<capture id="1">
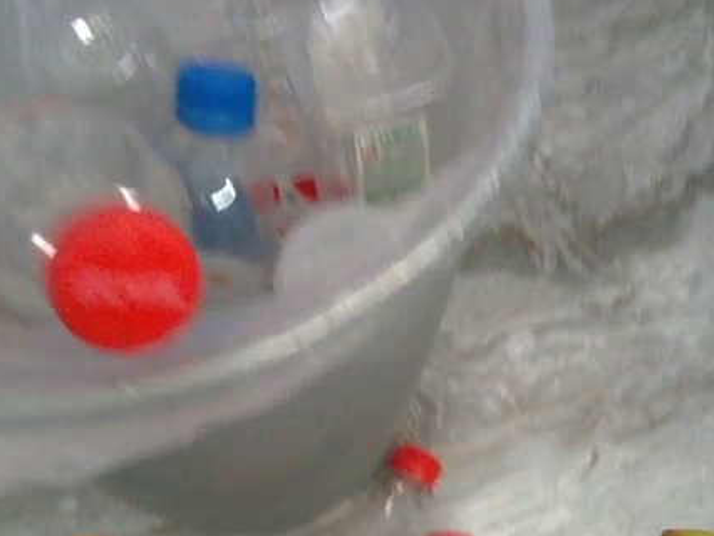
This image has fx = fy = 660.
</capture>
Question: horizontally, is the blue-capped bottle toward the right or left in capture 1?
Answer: left

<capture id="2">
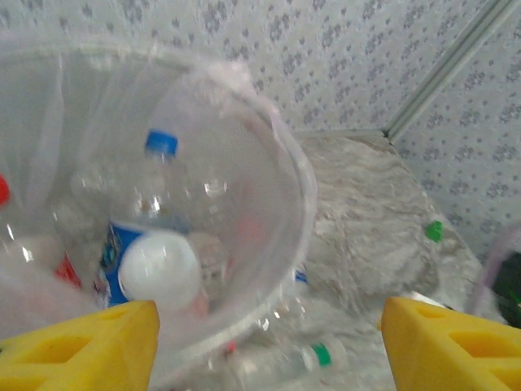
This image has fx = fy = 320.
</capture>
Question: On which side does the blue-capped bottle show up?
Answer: left

